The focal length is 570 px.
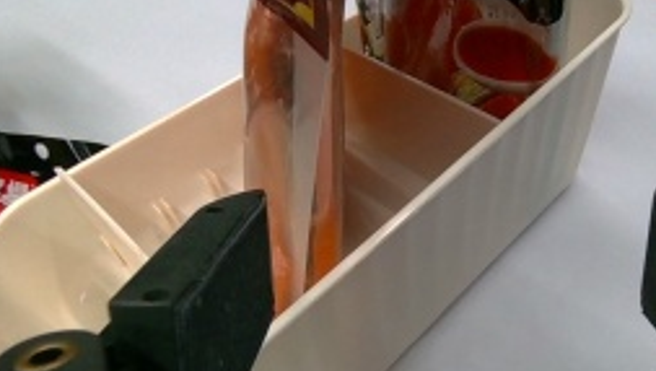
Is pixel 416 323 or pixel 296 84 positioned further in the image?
pixel 416 323

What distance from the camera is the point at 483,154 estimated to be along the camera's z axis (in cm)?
16.1

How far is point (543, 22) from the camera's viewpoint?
0.173 meters

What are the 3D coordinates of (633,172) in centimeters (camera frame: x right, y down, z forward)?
(15.0, -0.6, 25.9)

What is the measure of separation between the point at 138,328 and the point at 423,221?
101mm

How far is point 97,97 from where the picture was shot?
14.79 inches

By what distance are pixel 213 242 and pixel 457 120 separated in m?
0.160

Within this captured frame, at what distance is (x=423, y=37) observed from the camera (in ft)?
0.767

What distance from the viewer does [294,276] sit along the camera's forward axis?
139 millimetres

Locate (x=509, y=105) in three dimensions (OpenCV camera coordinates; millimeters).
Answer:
(67, -30, 202)

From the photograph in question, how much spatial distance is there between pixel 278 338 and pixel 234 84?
0.169 m

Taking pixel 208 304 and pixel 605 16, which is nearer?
pixel 208 304

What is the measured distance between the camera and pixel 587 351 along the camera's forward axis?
204 millimetres

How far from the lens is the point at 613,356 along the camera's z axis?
0.658 feet

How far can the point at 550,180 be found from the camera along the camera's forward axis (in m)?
0.227

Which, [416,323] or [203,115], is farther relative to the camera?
[203,115]

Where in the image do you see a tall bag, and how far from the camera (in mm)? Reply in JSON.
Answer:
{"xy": [296, 68], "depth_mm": 99}

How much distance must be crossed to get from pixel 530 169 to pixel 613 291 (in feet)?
0.225

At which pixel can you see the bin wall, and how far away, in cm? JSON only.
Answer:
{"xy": [447, 185], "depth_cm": 15.4}
